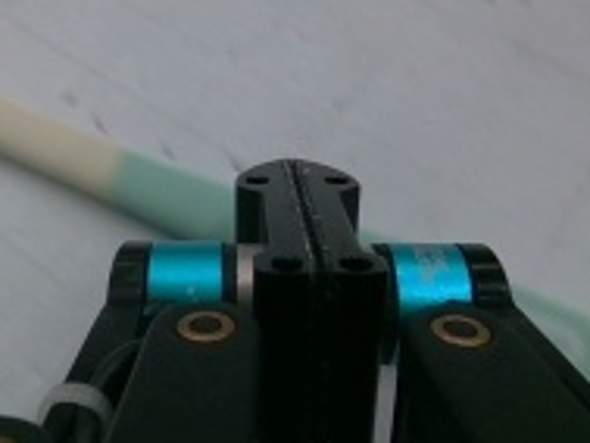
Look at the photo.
Input: distance camera the green handle at (179, 194)
[inches] Round it.
Output: It's roughly 5 inches from the lens.
Input: From where the camera is, is the surface at (229, 116) the more distant one compared to the surface at (195, 219)? True or false?
Output: true
Input: Estimate the true distance between the surface at (110, 73) and the surface at (195, 219). [inches] Round it.
Output: About 2 inches, straight-line.
Input: Distance of the surface at (110, 73) from the lens? [inches] Round it.
Output: About 6 inches from the camera.
Input: Please tell me whether the surface at (575, 113) or the surface at (444, 257) is farther from the camera.
Output: The surface at (575, 113), by depth.
Input: Is distance camera to the surface at (142, 113) smaller than 10 inches? True or false?
Output: true
Input: Measure the surface at (110, 20) to the surface at (142, 113), straight line. [inches] Round it.
Output: That's roughly 1 inch.
